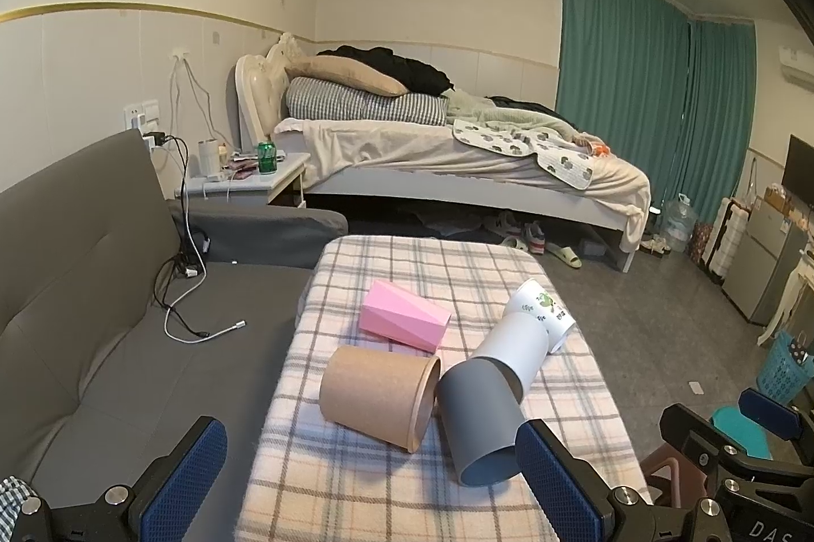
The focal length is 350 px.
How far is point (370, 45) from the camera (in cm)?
223.2
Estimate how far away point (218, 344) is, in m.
0.703
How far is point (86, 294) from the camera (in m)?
0.587
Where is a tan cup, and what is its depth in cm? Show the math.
Location: (375, 392)
Edges: (368, 434), (386, 351)
Apparent span = √((386 − 368)² + (434 − 351)²) = 85 px
Physical span ≈ 7.3 cm
Distance from the camera = focal length × physical span ÷ apparent span = 350 × 7.3 ÷ 85 = 30.1 cm
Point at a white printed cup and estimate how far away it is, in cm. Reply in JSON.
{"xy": [530, 299], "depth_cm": 40.5}
